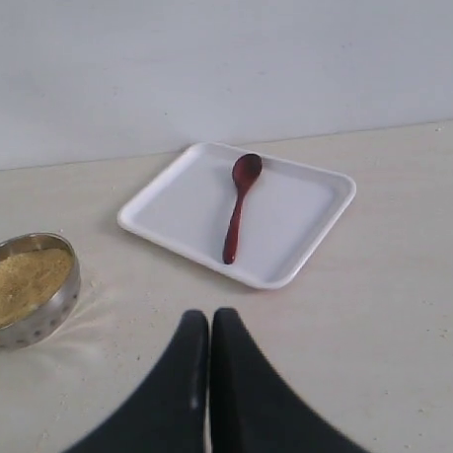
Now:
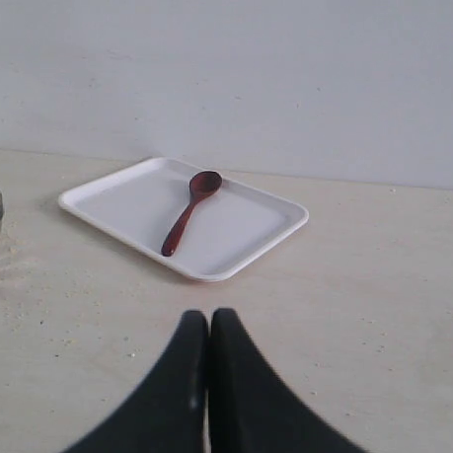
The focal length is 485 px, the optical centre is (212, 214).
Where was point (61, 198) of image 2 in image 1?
[120, 216]
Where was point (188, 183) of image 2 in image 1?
[230, 172]
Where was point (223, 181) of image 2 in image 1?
[264, 160]
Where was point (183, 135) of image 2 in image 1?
[215, 119]
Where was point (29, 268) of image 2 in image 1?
[112, 302]
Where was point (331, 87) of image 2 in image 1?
[356, 43]
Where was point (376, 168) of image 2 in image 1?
[418, 109]
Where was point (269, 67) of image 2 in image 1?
[287, 38]
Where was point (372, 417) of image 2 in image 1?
[444, 410]
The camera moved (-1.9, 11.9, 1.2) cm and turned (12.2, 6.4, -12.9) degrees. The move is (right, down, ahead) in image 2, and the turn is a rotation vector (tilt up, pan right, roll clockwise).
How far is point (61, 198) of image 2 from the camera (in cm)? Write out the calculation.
In image 1: (120, 216)
Lens distortion: small
Corrected for the turn = (120, 216) rotated by (-12.2, -6.4, 12.9) degrees = (50, 293)
Parallax in y = 293 - 198 = 95 px
Pixels from centre = 293 - 214 = 79 px
Depth = (focal length · move down - pixels from centre · move ahead) / parallax = (485 · 11.9 - 79 · 1.2) / 95 = (5771.5 - 94.8) / 95 = 5676.7 / 95 = 59.8 cm
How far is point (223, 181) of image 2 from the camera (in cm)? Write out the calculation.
In image 1: (264, 160)
Lens distortion: small
Corrected for the turn = (264, 160) rotated by (-12.2, -6.4, 12.9) degrees = (209, 270)
Parallax in y = 270 - 181 = 89 px
Pixels from centre = 270 - 214 = 56 px
Depth = (focal length · move down - pixels from centre · move ahead) / parallax = (485 · 11.9 - 56 · 1.2) / 89 = (5771.5 - 67.2) / 89 = 5704.3 / 89 = 64.1 cm
